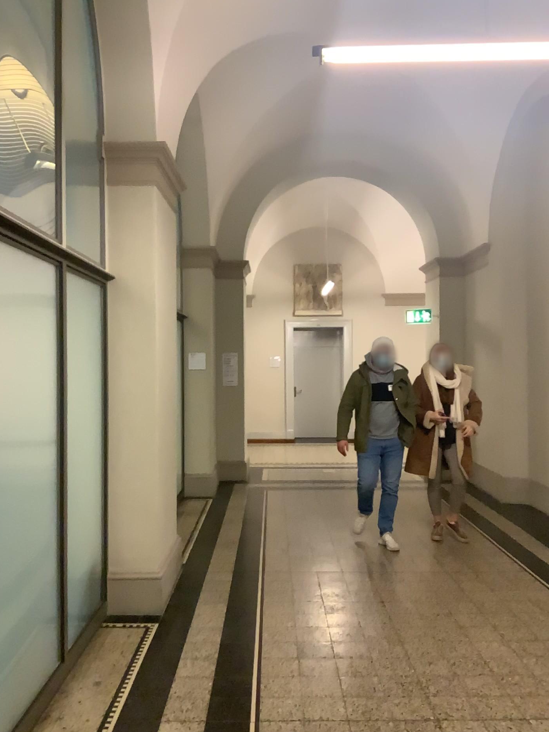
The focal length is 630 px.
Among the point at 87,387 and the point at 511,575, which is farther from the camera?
the point at 511,575

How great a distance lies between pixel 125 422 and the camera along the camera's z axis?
4094 mm

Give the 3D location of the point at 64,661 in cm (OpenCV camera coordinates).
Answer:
(-111, 156, 332)

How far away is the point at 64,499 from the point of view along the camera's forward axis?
315 cm

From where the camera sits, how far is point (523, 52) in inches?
108

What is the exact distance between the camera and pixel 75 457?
363 cm

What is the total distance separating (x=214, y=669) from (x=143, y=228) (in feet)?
8.71

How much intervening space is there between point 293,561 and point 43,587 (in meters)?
2.47

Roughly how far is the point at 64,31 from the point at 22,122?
3.36 ft

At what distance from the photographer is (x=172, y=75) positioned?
4554mm

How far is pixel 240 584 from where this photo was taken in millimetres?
4487

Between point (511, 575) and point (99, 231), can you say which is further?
point (511, 575)

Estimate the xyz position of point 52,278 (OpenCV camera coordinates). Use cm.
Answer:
(-106, -42, 299)

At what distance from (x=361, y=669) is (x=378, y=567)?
1633 millimetres

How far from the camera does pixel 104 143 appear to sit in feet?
13.3

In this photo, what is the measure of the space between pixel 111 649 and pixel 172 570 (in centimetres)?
99

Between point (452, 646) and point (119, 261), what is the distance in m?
3.08

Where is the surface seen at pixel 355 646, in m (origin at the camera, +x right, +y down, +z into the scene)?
(0.45, 1.57, 3.53)

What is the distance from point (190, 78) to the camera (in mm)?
4749

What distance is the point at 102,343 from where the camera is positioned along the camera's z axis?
4.13 meters
